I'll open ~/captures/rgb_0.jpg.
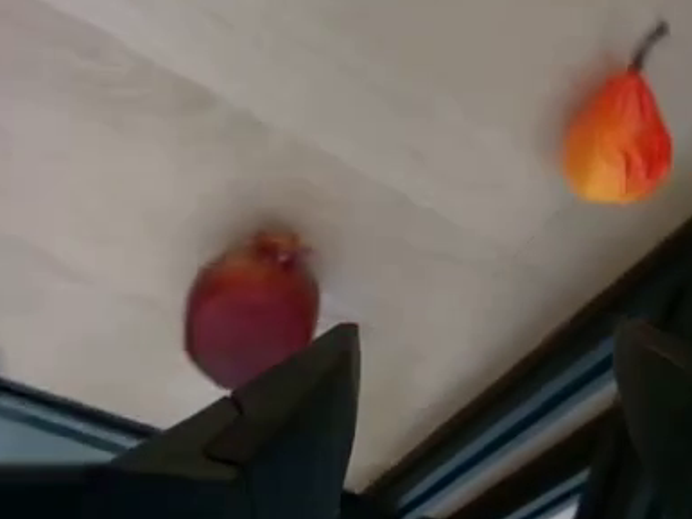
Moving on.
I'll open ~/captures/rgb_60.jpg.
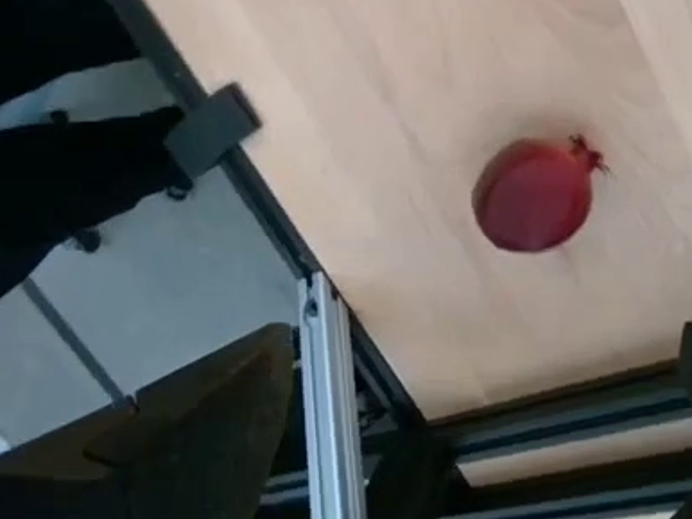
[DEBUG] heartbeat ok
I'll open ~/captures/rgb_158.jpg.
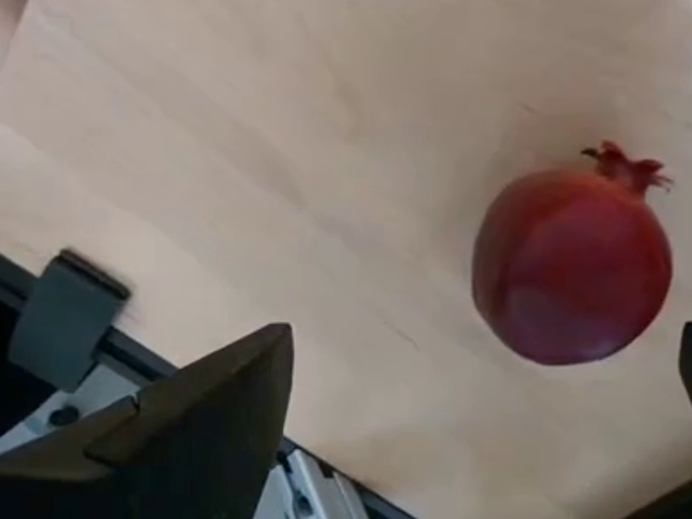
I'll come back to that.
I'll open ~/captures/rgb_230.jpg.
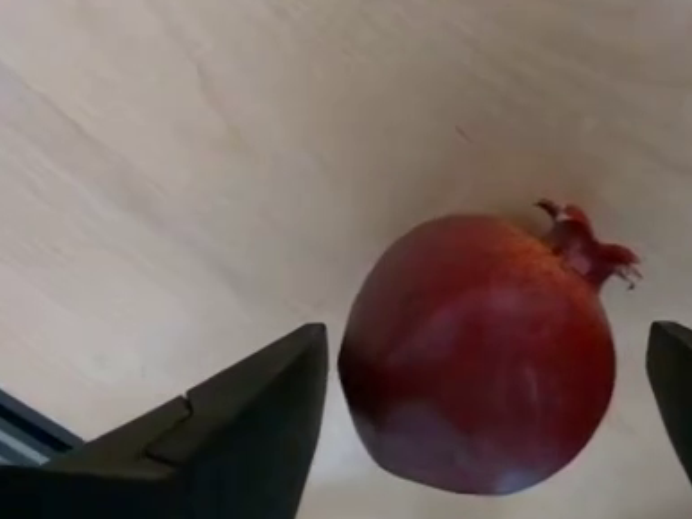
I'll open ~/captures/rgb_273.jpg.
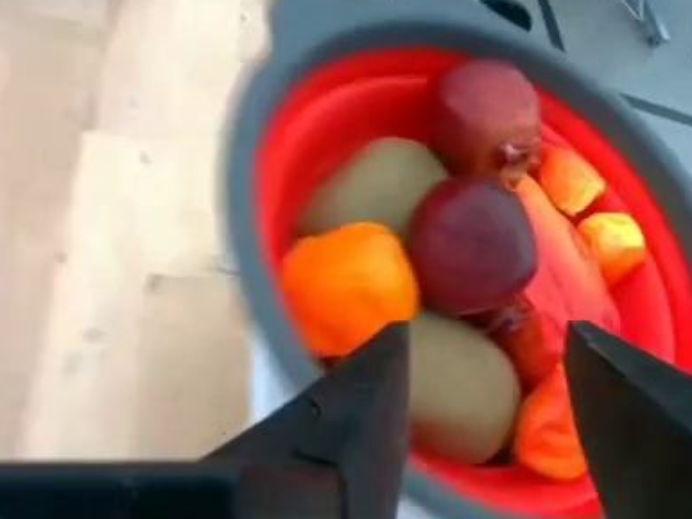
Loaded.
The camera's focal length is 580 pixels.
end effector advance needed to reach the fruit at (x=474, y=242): 75mm
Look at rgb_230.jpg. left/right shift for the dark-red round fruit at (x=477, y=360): 4mm to the left
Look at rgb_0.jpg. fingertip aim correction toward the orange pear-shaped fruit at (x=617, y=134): 38mm to the right and 30mm up
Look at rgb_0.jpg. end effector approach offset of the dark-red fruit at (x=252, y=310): 63mm
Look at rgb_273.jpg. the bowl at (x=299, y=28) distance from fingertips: 126mm
